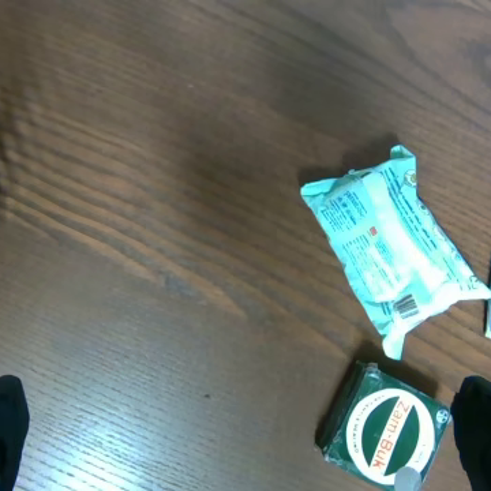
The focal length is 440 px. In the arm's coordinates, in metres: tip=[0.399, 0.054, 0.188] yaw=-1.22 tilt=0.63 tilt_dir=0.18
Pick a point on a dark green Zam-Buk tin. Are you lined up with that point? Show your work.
Dark green Zam-Buk tin: pixel (386, 423)
Where the gripper would land, going straight down: (198, 347)
Gap right in the picture ≈ 0.115 m
Gap up in the picture ≈ -0.044 m
Picture right, in the arm's axes = (cos(yaw), sin(yaw)) = (cos(-1.22), sin(-1.22)) = (0.344, -0.939)
Picture up, in the arm's axes = (-sin(yaw), cos(yaw)) = (0.939, 0.344)
Move = gap right × picture right + gap up × picture up = 0.115 × (0.344, -0.939) + (-0.044) × (0.939, 0.344) = (-0.002, -0.123) m
New position = tip + move = (0.399, 0.054) + (-0.002, -0.123) = (0.397, -0.069) m
Length of the move = √((-0.002)² + (-0.123)²) = 0.123 m
Lined up (within 0.02 m)? 0.123 ≥ 0.02, so no
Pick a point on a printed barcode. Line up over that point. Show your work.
Printed barcode: pixel (404, 306)
Where the gripper would land, going straight down: (198, 347)
Gap right in the picture ≈ 0.125 m
Gap up in the picture ≈ 0.027 m
Picture right, in the arm's axes = (cos(yaw), sin(yaw)) = (cos(-1.22), sin(-1.22)) = (0.344, -0.939)
Picture up, in the arm's axes = (-sin(yaw), cos(yaw)) = (0.939, 0.344)
Move = gap right × picture right + gap up × picture up = 0.125 × (0.344, -0.939) + 0.027 × (0.939, 0.344) = (0.068, -0.108) m
New position = tip + move = (0.399, 0.054) + (0.068, -0.108) = (0.467, -0.054) m
Length of the move = √(0.068² + (-0.108)²) = 0.128 m
Lined up before the move (within 0.02 m)? 0.128 ≥ 0.02, so no
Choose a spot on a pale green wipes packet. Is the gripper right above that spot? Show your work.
Pale green wipes packet: pixel (411, 277)
Where the gripper would land, going straight down: (198, 347)
Gap right in the picture ≈ 0.128 m
Gap up in the picture ≈ 0.045 m
Picture right, in the arm's axes = (cos(yaw), sin(yaw)) = (cos(-1.22), sin(-1.22)) = (0.344, -0.939)
Picture up, in the arm's axes = (-sin(yaw), cos(yaw)) = (0.939, 0.344)
Move = gap right × picture right + gap up × picture up = 0.128 × (0.344, -0.939) + 0.045 × (0.939, 0.344) = (0.086, -0.105) m
New position = tip + move = (0.399, 0.054) + (0.086, -0.105) = (0.485, -0.051) m
Length of the move = √(0.086² + (-0.105)²) = 0.136 m
Lined up (within 0.02 m)? 0.136 ≥ 0.02, so no
